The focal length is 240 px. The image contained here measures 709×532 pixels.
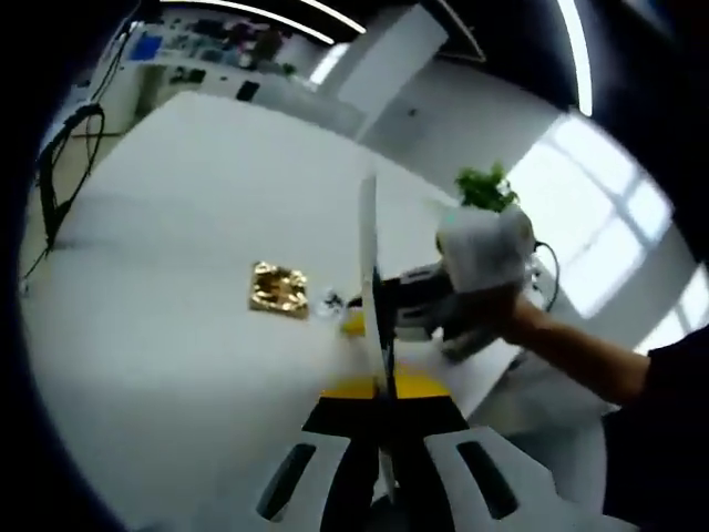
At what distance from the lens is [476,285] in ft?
0.53

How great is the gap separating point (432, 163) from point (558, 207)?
1554mm

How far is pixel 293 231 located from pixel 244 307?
0.15m

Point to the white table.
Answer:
(166,201)

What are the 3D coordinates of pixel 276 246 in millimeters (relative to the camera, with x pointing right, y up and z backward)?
(-125, 33, -272)

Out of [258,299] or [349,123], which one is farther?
[349,123]

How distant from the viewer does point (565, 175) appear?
1.65m

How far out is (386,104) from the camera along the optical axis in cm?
232.2

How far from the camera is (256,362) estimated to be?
6.52 inches

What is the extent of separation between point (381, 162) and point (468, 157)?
5.802ft

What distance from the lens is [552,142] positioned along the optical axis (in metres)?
1.67

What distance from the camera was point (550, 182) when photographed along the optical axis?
1776 mm

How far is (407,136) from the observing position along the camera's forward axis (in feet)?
8.92

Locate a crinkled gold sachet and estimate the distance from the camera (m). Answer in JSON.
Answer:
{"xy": [280, 289], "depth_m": 0.234}

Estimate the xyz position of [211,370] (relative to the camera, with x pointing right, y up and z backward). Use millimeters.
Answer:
(-127, -75, -135)

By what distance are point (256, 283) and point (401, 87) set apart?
9.743ft

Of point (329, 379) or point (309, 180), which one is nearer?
point (329, 379)

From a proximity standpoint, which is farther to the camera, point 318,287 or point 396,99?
point 396,99

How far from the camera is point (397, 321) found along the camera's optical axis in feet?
0.69
